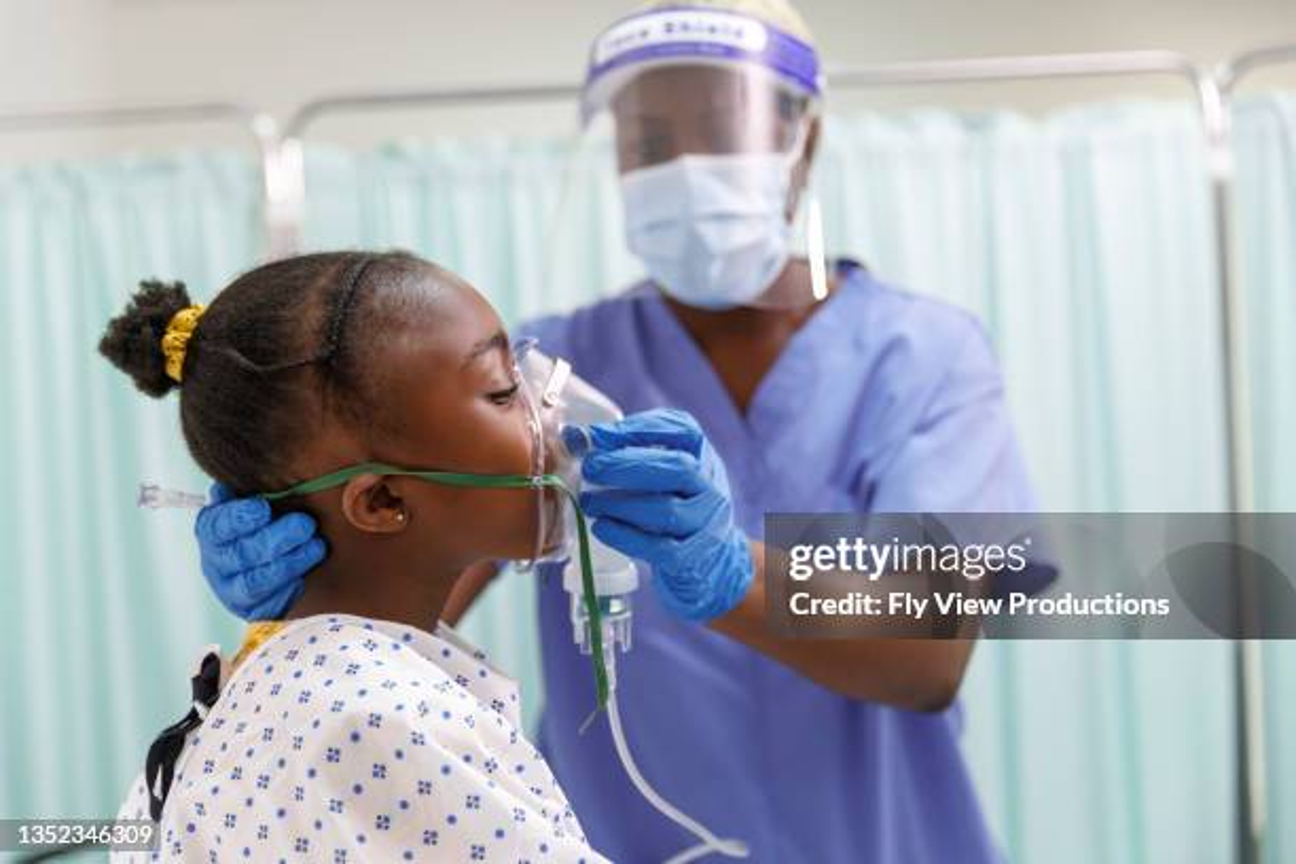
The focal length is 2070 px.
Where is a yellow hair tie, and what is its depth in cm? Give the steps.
Location: (181, 339)
Edges: (170, 378), (191, 306)
Size in the image = √((191 − 170)² + (378 − 306)²) = 75 px
Physical size ≈ 4.7 cm
Depth = focal length × physical size / size in the image = 2070 × 4.7 / 75 = 129.7 cm
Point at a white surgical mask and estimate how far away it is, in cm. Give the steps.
Location: (712, 225)
Edges: (627, 234), (784, 217)
Size in the image = √((784 − 627)² + (234 − 217)²) = 158 px
Physical size ≈ 12.2 cm
Depth = focal length × physical size / size in the image = 2070 × 12.2 / 158 = 159.8 cm
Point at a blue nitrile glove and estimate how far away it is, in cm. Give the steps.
Location: (668, 511)
Edges: (619, 422), (725, 610)
Size in the image = √((725 − 619)² + (610 − 422)²) = 216 px
Physical size ≈ 14.2 cm
Depth = focal length × physical size / size in the image = 2070 × 14.2 / 216 = 136.1 cm
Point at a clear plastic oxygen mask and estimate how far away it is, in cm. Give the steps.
Location: (566, 458)
Edges: (532, 344), (613, 666)
Size in the image = √((613 − 532)² + (666 − 344)²) = 332 px
Physical size ≈ 22.1 cm
Depth = focal length × physical size / size in the image = 2070 × 22.1 / 332 = 137.8 cm
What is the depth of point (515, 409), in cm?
132.7
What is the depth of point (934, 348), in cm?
162.1
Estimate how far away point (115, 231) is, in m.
2.140
